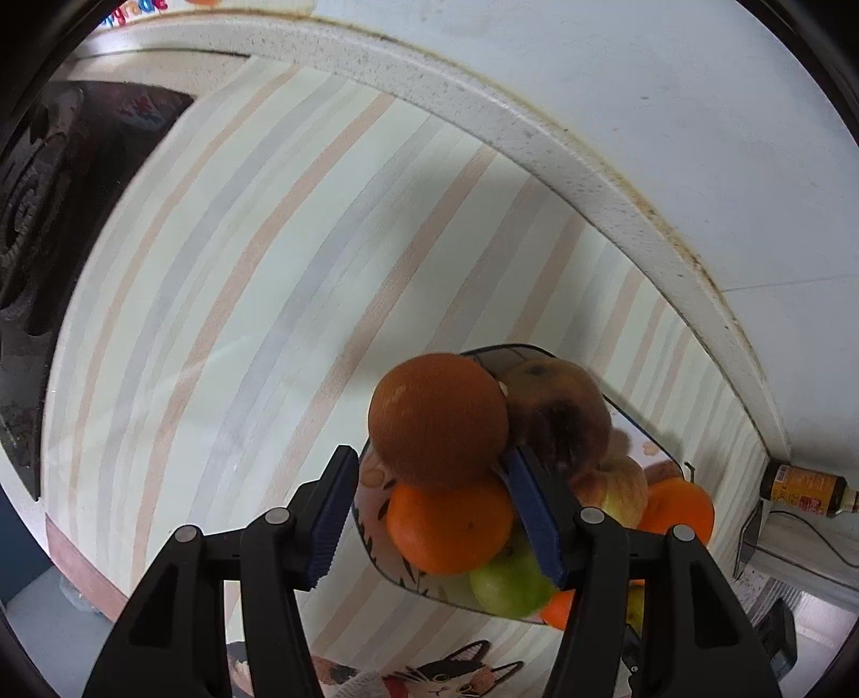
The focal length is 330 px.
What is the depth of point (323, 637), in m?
0.176
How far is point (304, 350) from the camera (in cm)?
17.2
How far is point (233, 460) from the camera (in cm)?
16.5
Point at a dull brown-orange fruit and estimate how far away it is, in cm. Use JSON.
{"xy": [436, 420], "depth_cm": 10.2}
